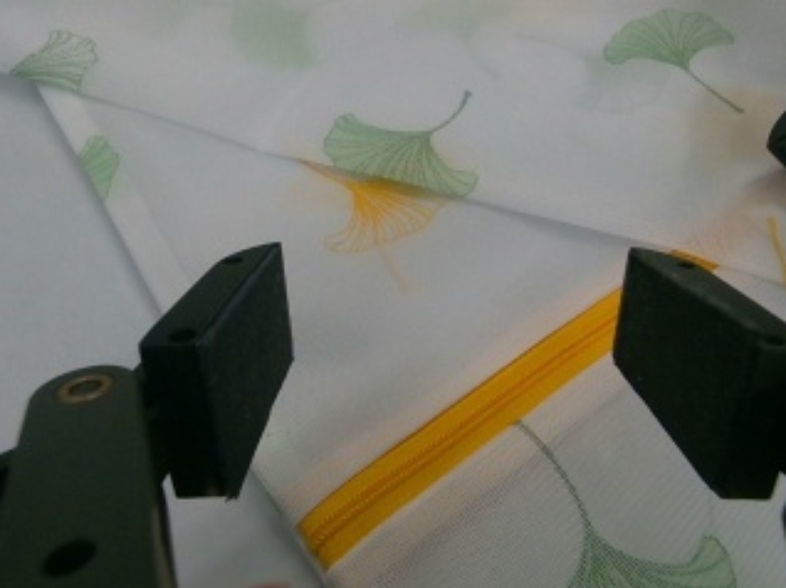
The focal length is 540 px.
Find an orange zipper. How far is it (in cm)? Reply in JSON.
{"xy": [475, 411], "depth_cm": 13.2}
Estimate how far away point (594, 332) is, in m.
0.145
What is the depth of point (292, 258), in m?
0.158
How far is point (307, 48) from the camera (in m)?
0.213
